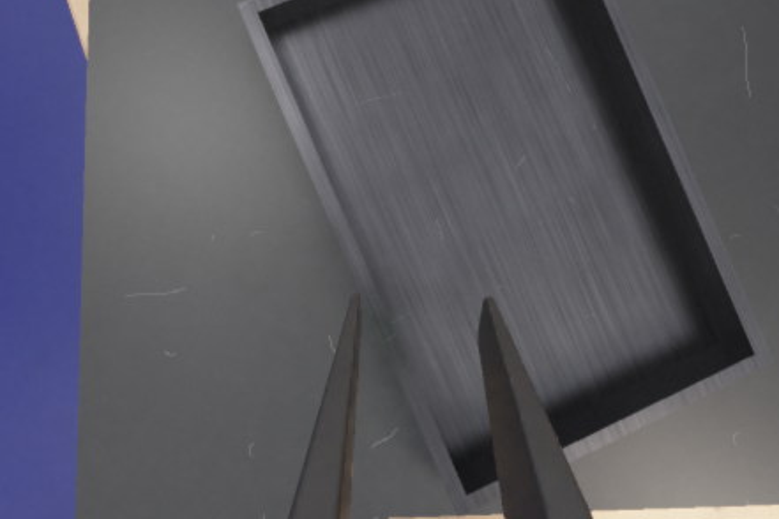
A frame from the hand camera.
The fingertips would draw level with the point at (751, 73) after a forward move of 15.5 centimeters.
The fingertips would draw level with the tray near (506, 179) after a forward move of 11.1 centimeters.
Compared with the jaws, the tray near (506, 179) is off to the right.
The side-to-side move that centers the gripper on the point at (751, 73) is 17.4 centimeters right.
